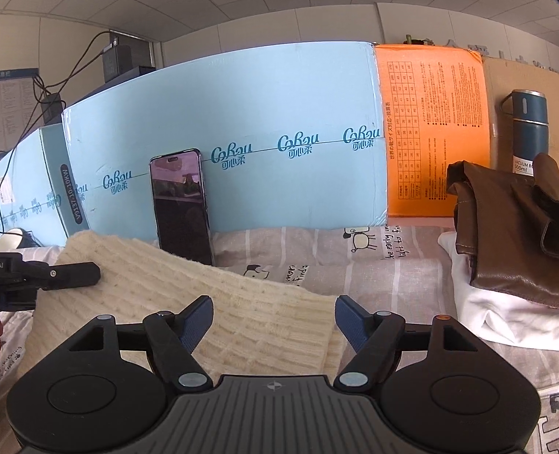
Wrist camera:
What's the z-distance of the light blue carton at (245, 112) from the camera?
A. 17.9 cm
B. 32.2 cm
B
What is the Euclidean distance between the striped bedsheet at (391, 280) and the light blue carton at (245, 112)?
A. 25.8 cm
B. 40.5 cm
A
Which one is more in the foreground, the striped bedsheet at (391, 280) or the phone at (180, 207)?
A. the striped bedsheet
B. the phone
A
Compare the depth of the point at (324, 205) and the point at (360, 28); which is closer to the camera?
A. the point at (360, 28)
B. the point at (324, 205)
B
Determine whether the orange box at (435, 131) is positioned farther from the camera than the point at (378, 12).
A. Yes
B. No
B
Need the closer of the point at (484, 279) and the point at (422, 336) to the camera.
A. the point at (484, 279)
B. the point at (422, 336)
B
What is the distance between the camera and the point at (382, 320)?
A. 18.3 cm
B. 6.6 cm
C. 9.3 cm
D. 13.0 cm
C
